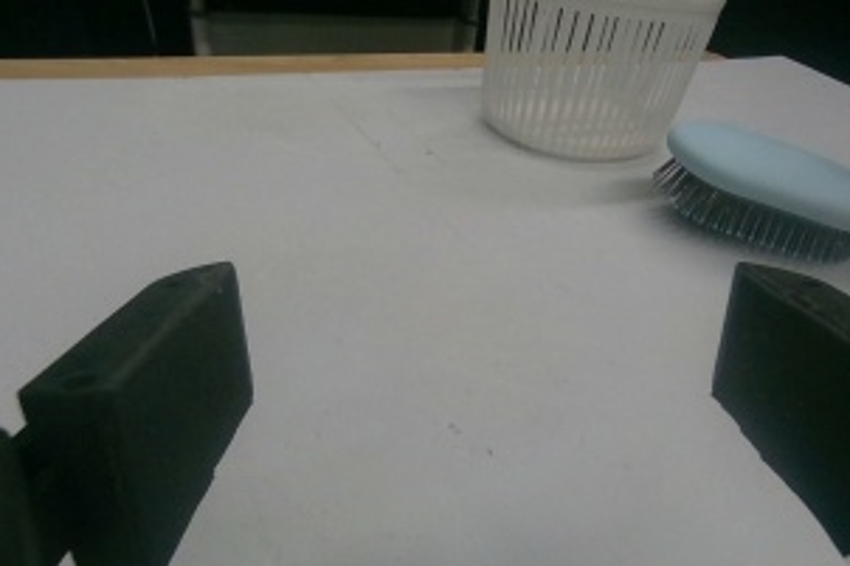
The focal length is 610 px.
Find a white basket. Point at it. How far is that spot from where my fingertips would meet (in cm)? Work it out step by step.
Where the fingertips would meet: at (480, 312), depth ≈ 10.8 cm
White basket: at (592, 60), depth ≈ 32.9 cm
Ahead = object depth − fingertip depth = 32.9 − 10.8 = 22.1 cm
Right of the fingertips ≈ 7.0 cm
Down from the fingertips ≈ -14.6 cm
Distance = √(ahead² + right² + down²) = √(22.1² + 7.0² + (-14.6)²) = 27.4 cm
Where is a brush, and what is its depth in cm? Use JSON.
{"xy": [750, 187], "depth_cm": 30.5}
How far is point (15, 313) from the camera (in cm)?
20.4
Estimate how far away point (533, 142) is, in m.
0.365
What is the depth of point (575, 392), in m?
0.216
